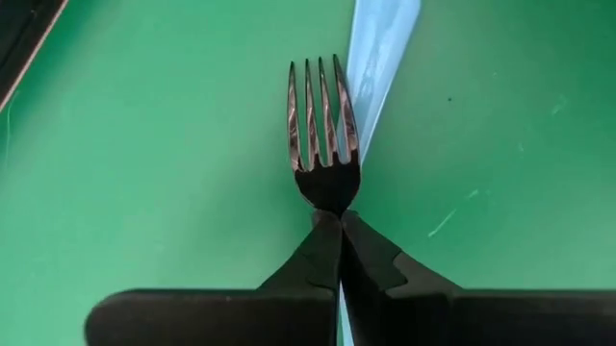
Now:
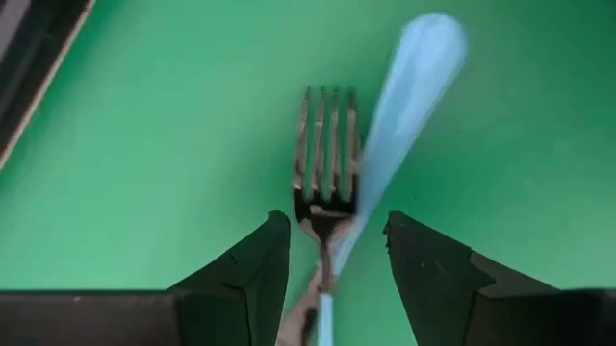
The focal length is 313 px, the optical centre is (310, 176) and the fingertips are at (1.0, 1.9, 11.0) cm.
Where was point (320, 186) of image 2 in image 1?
[319, 155]
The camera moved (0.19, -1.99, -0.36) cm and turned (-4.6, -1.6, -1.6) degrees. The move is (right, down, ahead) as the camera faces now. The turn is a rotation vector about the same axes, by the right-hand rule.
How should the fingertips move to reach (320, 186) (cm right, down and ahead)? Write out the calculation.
Same point in image 1: (319, 155)
Lens distortion: small
With the camera's turn undone = (319, 155) rotated by (4.6, 1.6, 1.6) degrees = (329, 130)
Parallax in y = 130 − 186 = -56 px
Pixels from centre = 130 − 176 = -46 px
Depth = (focal length × move down − pixels from centre × move ahead) ÷ parallax = (313 × (-1.99) − (-46) × (-0.36)) ÷ (-56) = (-622.87 − 16.56) ÷ (-56) = -639.43 ÷ (-56) = 11.4 cm
Right of the camera = (x − centre x) × depth ÷ focal length = (320 − 310) × 11.4 ÷ 313 = 0.4 cm
Down from the camera = (y − centre y) × depth ÷ focal length = (186 − 176) × 11.4 ÷ 313 = 0.4 cm
Offset = (right, down, depth) − fingertips = (0.4, 0.4, 11.4) − (1.0, 1.9, 11.0) = (-0.6, -1.5, 0.4) cm
Between the fingers? maybe
